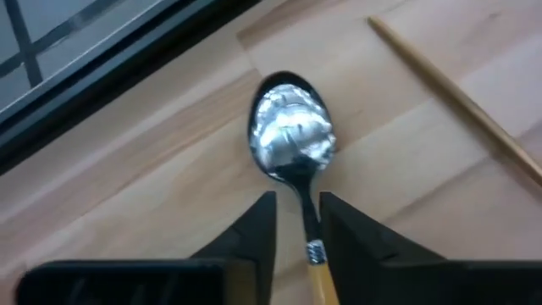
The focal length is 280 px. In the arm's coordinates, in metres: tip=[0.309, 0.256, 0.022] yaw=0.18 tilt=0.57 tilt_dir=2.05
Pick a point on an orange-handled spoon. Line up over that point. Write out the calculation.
Orange-handled spoon: at (293, 138)
Where the gripper would land: (300, 203)
Error right in the picture ≈ -0.002 m
Error up in the picture ≈ 0.027 m
Picture right, in the arm's axes = (cos(yaw), sin(yaw)) = (cos(0.18), sin(0.18)) = (0.984, 0.179)
Picture up, in the arm's axes = (-sin(yaw), cos(yaw)) = (-0.179, 0.984)
Move = error right × picture right + error up × picture up = -0.002 × (0.984, 0.179) + 0.027 × (-0.179, 0.984) = (-0.007, 0.026) m
New position = tip + move = (0.309, 0.256) + (-0.007, 0.026) = (0.302, 0.282) m
Distance to move = √((-0.007)² + 0.026²) = 0.027 m
Lined up before moving (within 0.02 m)? 0.027 ≥ 0.02, so no
